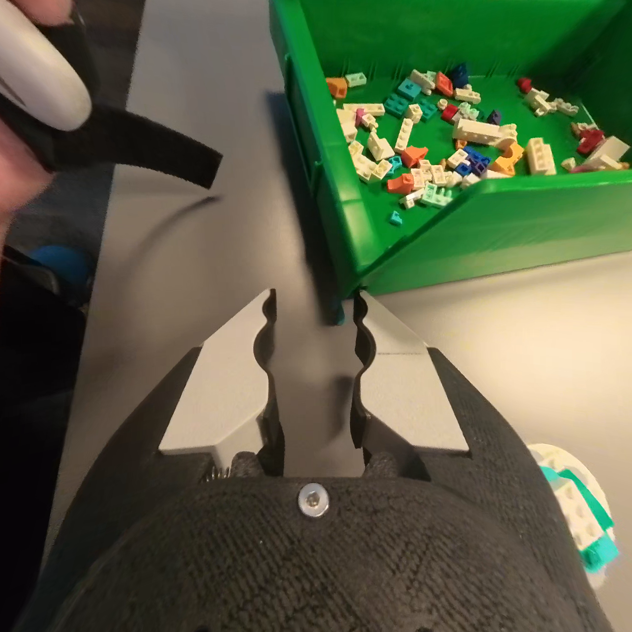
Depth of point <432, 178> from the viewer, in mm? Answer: 189mm, roughly.
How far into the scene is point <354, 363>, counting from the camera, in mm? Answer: 150mm or so.
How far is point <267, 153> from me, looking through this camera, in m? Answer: The depth is 0.185m.
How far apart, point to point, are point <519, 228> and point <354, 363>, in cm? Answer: It's about 9.6cm.
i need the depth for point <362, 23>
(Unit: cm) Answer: Roughly 18.0cm.
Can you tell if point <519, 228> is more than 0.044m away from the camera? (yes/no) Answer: Yes.
